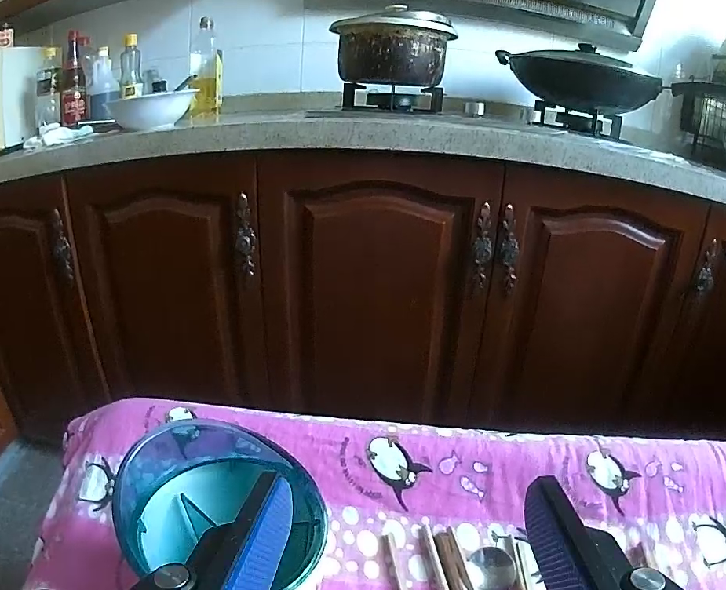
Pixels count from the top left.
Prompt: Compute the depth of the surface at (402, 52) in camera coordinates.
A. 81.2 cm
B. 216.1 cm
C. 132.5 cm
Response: A

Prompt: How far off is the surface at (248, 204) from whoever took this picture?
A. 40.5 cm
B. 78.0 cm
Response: B

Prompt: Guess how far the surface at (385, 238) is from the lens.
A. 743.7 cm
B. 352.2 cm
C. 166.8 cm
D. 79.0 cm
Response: D

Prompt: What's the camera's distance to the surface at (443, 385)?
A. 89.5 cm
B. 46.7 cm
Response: A

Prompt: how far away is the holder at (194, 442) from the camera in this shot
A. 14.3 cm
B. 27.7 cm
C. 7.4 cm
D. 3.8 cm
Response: B

